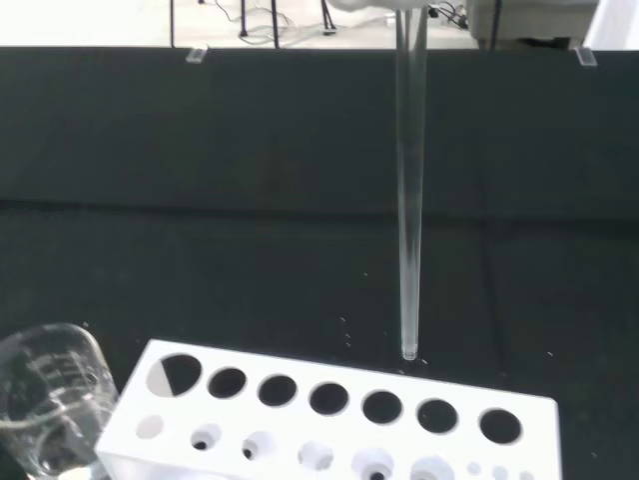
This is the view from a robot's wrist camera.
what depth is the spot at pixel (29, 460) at Approximately 13 in.
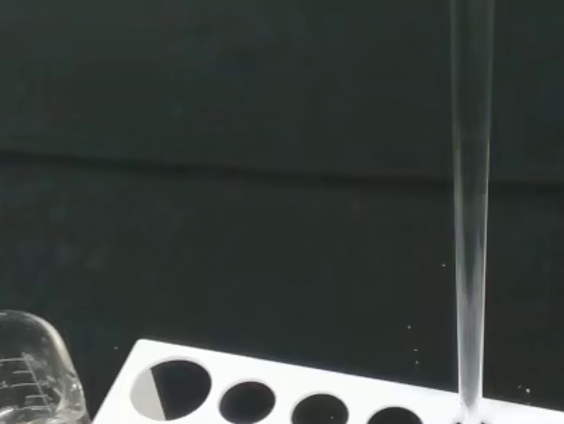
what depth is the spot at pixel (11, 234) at Approximately 21 in.
